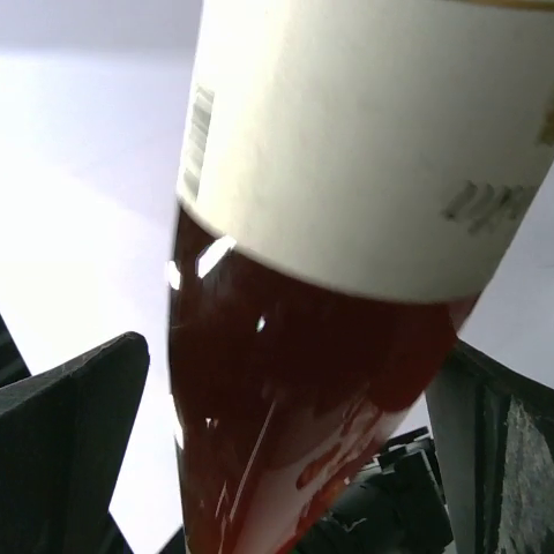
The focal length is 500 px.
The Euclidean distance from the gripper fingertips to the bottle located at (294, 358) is 58 millimetres.
